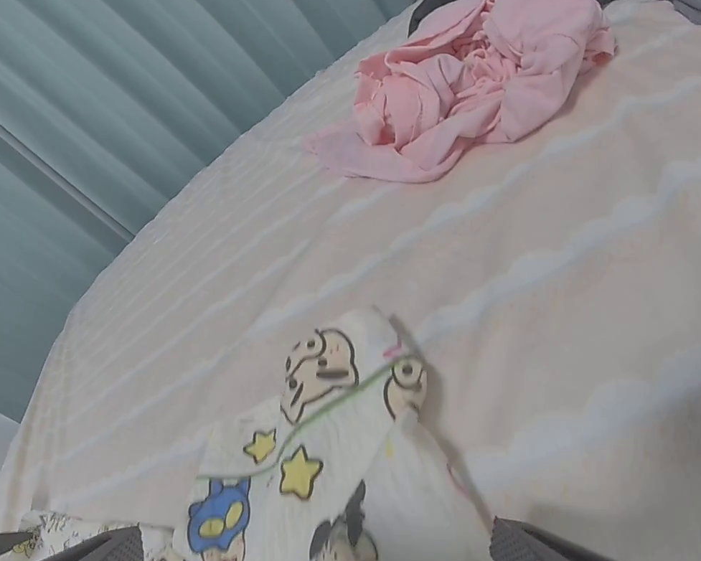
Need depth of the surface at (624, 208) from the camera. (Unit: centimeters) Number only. 16.1
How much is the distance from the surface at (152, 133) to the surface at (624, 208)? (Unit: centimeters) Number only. 134.7
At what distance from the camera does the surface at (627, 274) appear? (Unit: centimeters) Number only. 14.0
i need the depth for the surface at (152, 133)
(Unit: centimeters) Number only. 114.0
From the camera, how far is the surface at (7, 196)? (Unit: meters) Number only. 1.066
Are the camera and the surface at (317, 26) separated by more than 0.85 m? Yes.
